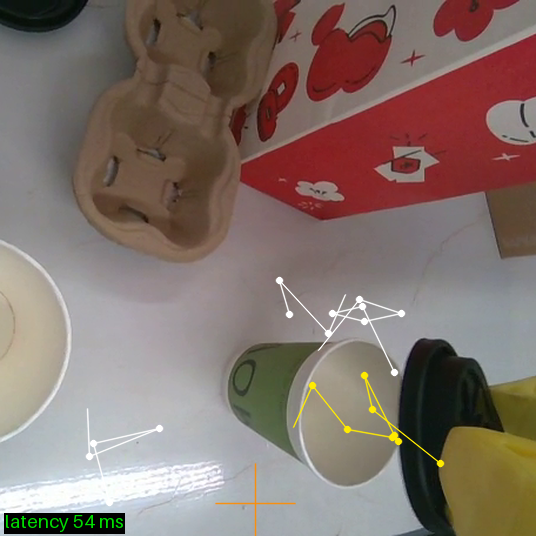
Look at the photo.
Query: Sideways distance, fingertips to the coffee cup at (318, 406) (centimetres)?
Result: 8 right
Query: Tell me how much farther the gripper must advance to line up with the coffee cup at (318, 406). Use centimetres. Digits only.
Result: 19
